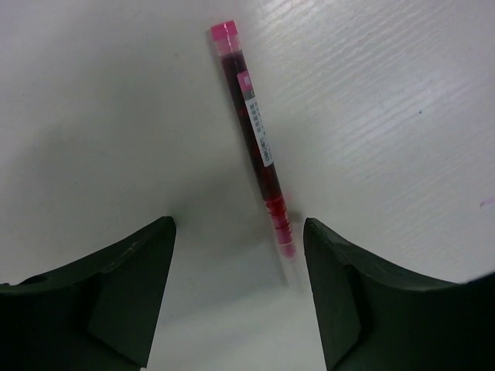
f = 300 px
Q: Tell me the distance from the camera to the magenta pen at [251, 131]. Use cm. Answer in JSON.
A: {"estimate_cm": 13}
